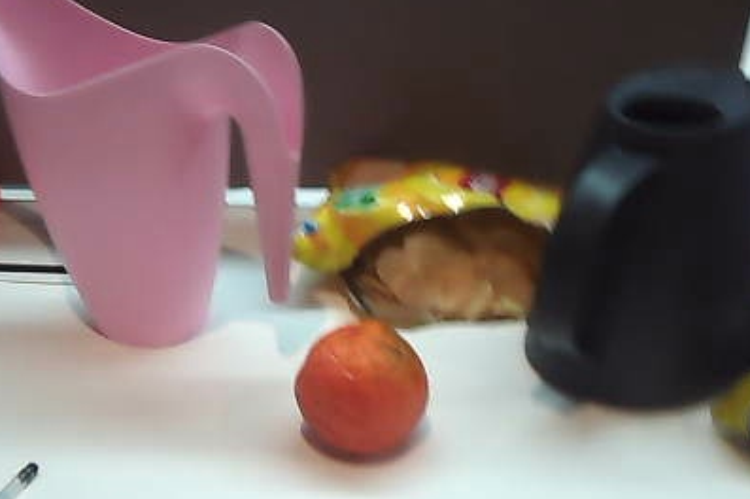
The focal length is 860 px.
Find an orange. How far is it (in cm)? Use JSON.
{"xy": [361, 378], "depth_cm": 45.0}
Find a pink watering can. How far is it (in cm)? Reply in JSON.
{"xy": [119, 114], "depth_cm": 47.2}
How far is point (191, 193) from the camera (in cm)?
52.2
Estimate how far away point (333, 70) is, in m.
0.683
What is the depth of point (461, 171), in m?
0.645
